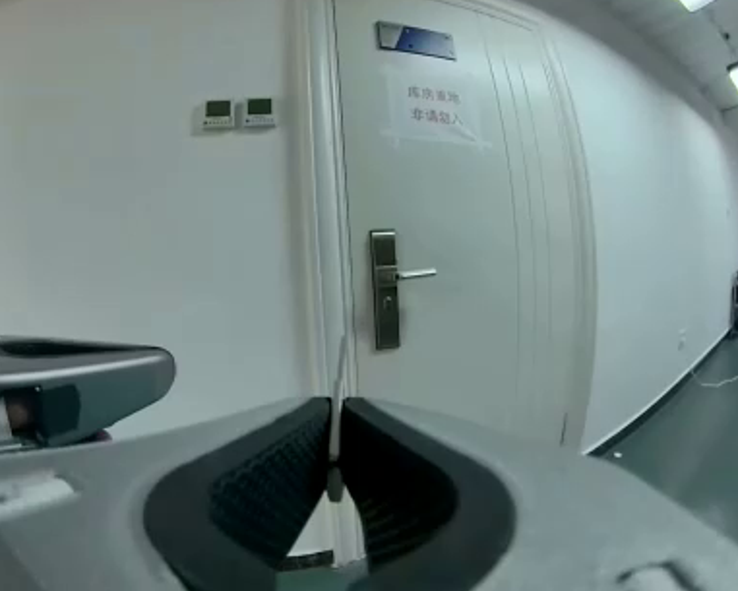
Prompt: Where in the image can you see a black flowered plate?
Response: No black flowered plate in this image

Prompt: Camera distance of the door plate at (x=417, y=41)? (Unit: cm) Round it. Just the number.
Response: 70

